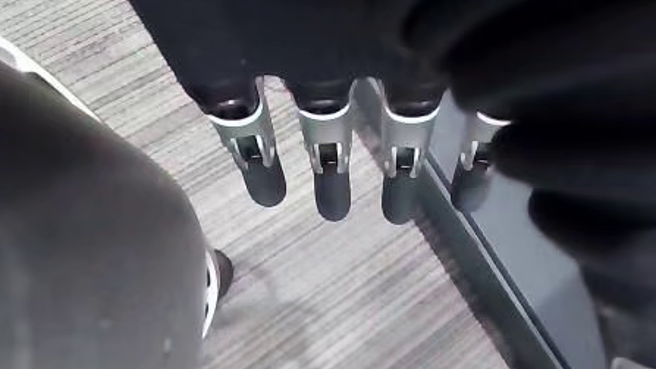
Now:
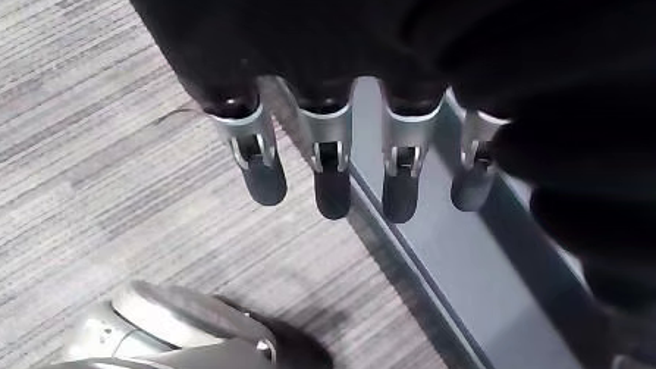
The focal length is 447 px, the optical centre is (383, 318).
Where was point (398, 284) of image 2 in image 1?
[441, 253]
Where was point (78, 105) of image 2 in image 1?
[139, 73]
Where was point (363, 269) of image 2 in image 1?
[408, 240]
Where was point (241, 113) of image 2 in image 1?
on the gripper
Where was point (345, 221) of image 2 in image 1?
hidden
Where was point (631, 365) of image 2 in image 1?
on the gripper
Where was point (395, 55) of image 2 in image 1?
on the gripper
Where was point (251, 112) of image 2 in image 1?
on the gripper
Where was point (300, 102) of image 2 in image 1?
on the gripper
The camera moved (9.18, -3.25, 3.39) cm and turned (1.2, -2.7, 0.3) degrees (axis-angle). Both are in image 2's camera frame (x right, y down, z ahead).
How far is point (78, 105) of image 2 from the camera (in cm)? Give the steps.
Same point in image 1: (139, 73)
Lens distortion: small
Corrected for the turn = (139, 73) rotated by (-1.2, 2.7, -0.3) degrees = (167, 92)
Disparity in x = 167 - 78 = 89 px
Pixels from centre = 167 - 383 = -216 px
Depth = (focal length · move right - pixels from centre · move ahead) / disparity = (447 · 9.18 - (-216) · 3.39) / 89 = (4103.46 - (-732.24)) / 89 = 4835.7 / 89 = 54.3 cm
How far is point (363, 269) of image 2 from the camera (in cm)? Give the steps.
Same point in image 1: (408, 240)
Lens distortion: small
Corrected for the turn = (408, 240) rotated by (-1.2, 2.7, -0.3) degrees = (429, 249)
Disparity in x = 429 - 363 = 66 px
Pixels from centre = 429 - 383 = 46 px
Depth = (focal length · move right - pixels from centre · move ahead) / disparity = (447 · 9.18 - 46 · 3.39) / 66 = (4103.46 - 155.94) / 66 = 3947.52 / 66 = 59.8 cm
